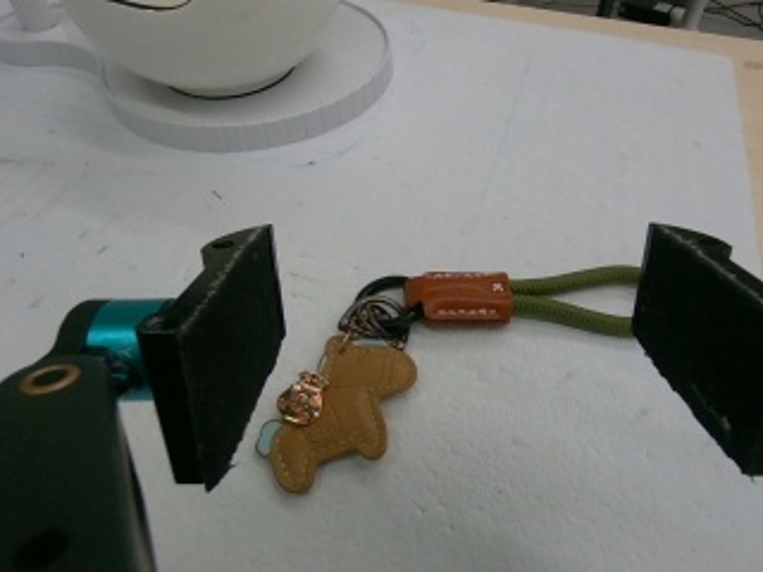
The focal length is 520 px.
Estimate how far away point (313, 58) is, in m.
0.296
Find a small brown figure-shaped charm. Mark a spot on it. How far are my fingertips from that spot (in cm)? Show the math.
Where the fingertips would meet: pixel (457, 325), depth ~ 11.2 cm
Small brown figure-shaped charm: pixel (370, 370), depth ~ 17.6 cm
Forward = object depth - fingertip depth = 17.6 - 11.2 = 6.4 cm
Right of the fingertips ~ -2.4 cm
Down from the fingertips ~ 2.0 cm
Total distance = sqrt(forward**2 + right**2 + down**2) = sqrt(6.4**2 + (-2.4)**2 + 2.0**2) = 7.1 cm
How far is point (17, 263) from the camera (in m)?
0.211
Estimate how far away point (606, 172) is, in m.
0.250
